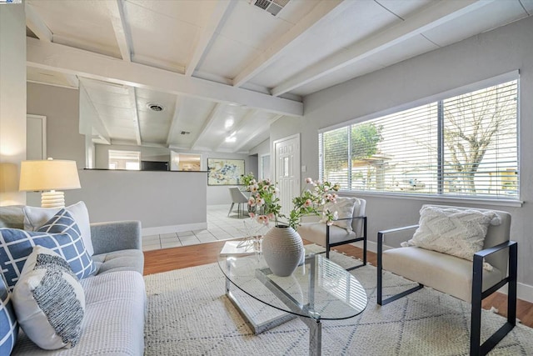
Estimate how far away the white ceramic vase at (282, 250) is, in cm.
145.1
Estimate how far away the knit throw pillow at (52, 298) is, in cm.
78.9
